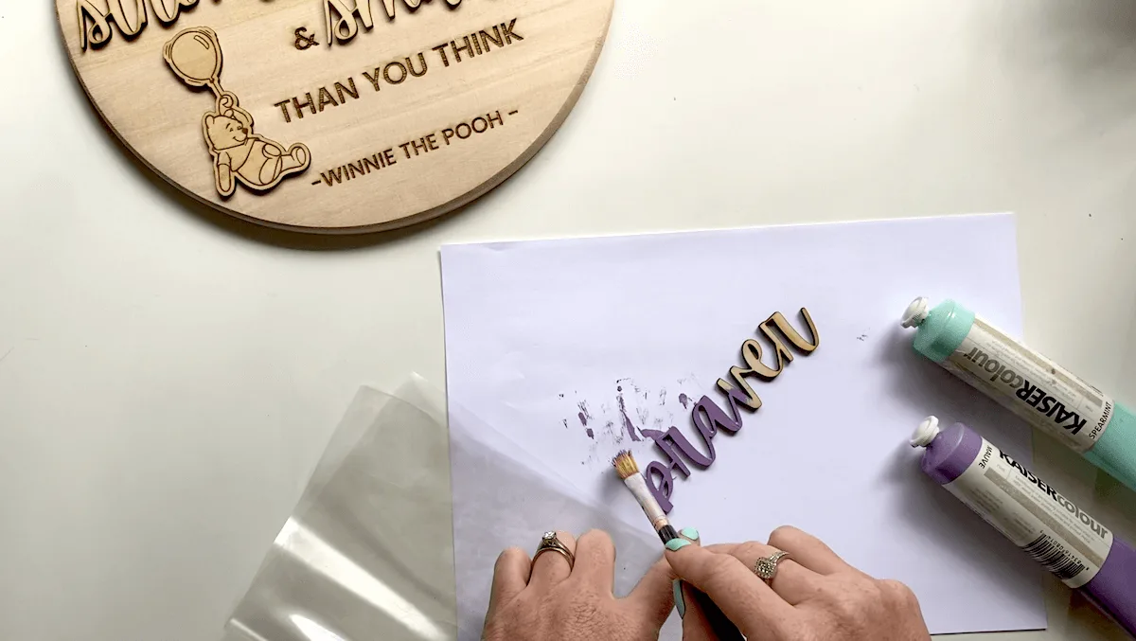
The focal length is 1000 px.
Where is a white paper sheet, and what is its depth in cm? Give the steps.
Pixel: (806, 419)
Edge pixels: (447, 293), (1028, 455)
Span in the image = sqrt((1028 - 447)^2 + (455 - 293)^2) = 603 px
True span: about 31.0 cm
Distance = focal length * true span / span in the image = 1000 * 31.0 / 603 = 51.4 cm
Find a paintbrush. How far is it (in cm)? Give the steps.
Pixel: (643, 494)
Edge pixels: (618, 454), (670, 539)
Span in the image = sqrt((670 - 618)^2 + (539 - 454)^2) = 100 px
True span: about 4.9 cm
Distance = focal length * true span / span in the image = 1000 * 4.9 / 100 = 49.0 cm
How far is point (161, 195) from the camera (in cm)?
51.0
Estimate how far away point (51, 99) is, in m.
0.506
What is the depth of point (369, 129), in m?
0.501
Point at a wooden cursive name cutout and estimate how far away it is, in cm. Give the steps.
Pixel: (734, 398)
Edge pixels: (649, 489), (807, 310)
Span in the image = sqrt((807 - 649)^2 + (489 - 310)^2) = 239 px
True span: about 12.2 cm
Distance = focal length * true span / span in the image = 1000 * 12.2 / 239 = 51.0 cm
